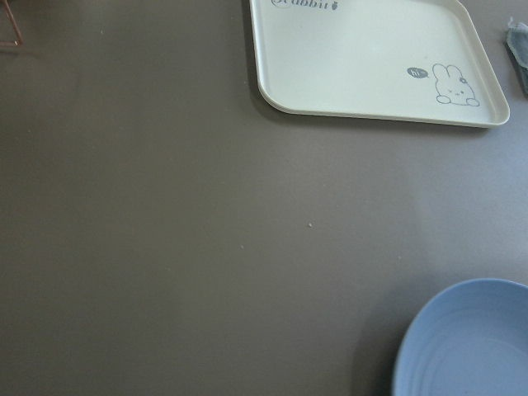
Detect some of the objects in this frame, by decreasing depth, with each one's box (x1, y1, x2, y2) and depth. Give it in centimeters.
1. gray plastic object: [507, 21, 528, 95], 53.7 cm
2. white rectangular tray: [250, 0, 509, 127], 46.7 cm
3. copper wire rack: [0, 0, 23, 47], 35.5 cm
4. gray plastic object: [393, 279, 528, 396], 32.7 cm

